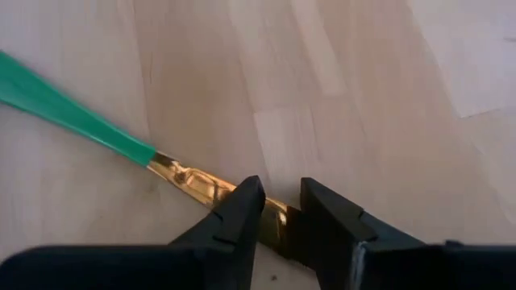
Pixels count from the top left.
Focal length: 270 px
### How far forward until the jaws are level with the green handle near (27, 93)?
1.3cm

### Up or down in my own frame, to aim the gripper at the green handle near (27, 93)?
Up

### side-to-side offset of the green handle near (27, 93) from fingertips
Left: 10.5cm

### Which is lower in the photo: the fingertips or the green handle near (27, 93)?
The fingertips

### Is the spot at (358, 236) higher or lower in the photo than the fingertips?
Lower

